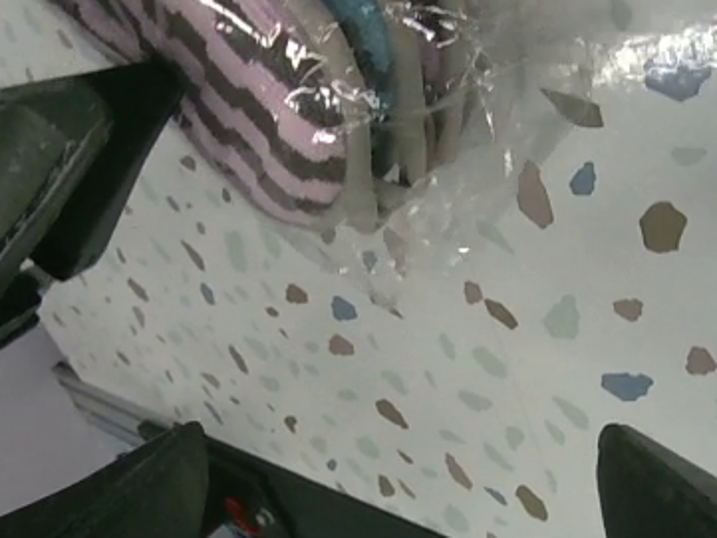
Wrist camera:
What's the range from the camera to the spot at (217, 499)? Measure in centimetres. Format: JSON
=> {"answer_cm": 59.3}
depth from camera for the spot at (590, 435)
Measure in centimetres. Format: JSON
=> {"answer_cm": 26.1}
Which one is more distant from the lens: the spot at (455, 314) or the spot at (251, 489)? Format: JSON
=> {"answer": "spot at (251, 489)"}
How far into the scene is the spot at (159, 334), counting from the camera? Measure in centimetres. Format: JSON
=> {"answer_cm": 52.9}
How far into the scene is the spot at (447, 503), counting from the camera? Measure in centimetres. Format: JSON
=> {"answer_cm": 36.5}
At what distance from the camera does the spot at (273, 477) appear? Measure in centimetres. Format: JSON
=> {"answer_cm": 52.1}
